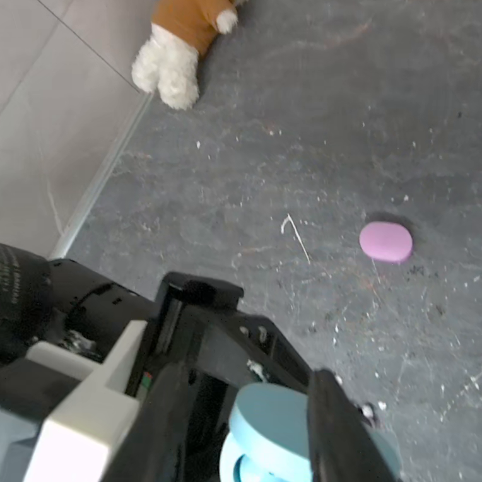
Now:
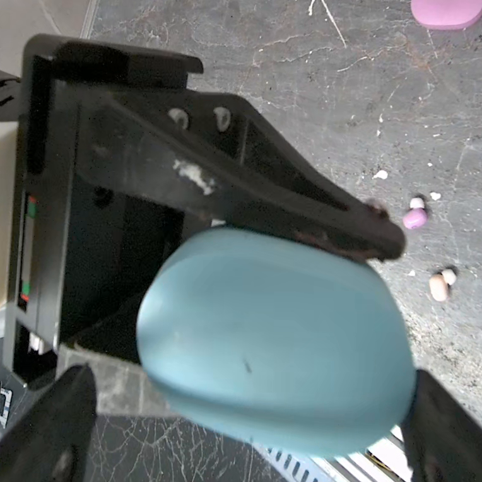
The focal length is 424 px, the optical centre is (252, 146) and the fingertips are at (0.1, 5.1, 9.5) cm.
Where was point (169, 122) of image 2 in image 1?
[241, 334]
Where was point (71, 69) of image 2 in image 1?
[187, 295]
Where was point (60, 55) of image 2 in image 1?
[184, 287]
